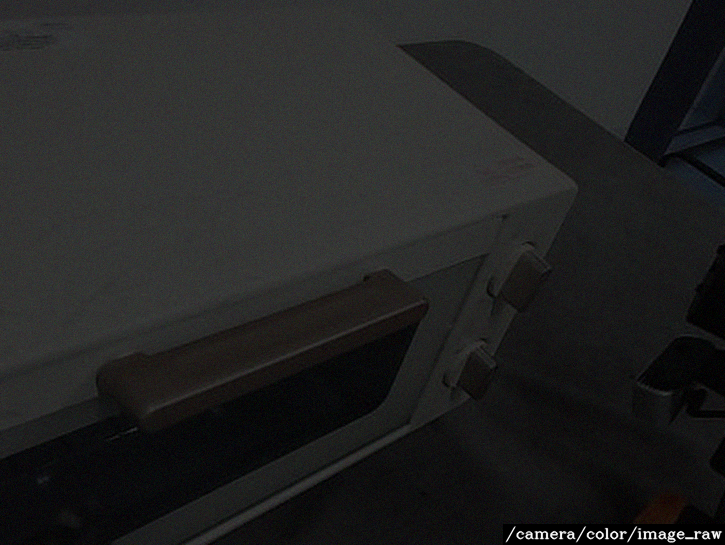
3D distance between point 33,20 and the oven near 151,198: 14.6 centimeters
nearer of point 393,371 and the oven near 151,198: the oven near 151,198
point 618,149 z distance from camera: 102.4 centimeters
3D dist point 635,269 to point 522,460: 32.1 centimeters
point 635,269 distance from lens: 80.5 centimeters
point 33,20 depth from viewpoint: 41.8 centimeters
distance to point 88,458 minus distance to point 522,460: -22.7 centimeters
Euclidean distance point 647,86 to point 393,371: 142.0 centimeters
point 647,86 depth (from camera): 168.4 centimeters
